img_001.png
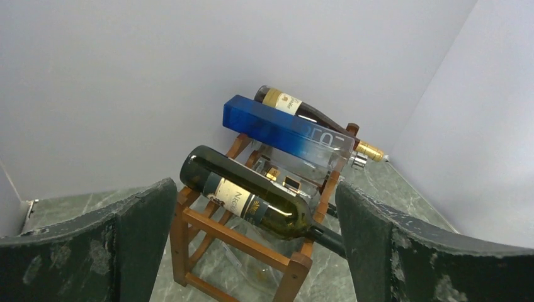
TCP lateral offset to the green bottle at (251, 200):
left: 1.6 centimeters
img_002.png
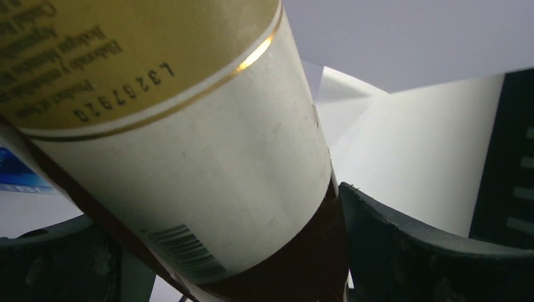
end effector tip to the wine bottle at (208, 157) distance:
8.7 centimeters
